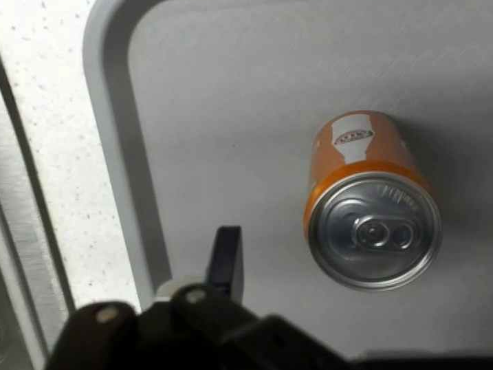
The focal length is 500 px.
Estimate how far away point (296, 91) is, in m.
0.288
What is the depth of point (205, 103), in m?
0.294
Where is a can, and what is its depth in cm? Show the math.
Pixel: (371, 217)
Opposite edges: (304, 225), (425, 180)
Size in pixels = √((425 − 304)² + (225 − 180)²) = 129 px
True size ≈ 5.1 cm
Depth = focal length × true size / size in pixels = 500 × 5.1 / 129 = 19.8 cm
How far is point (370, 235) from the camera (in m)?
0.203
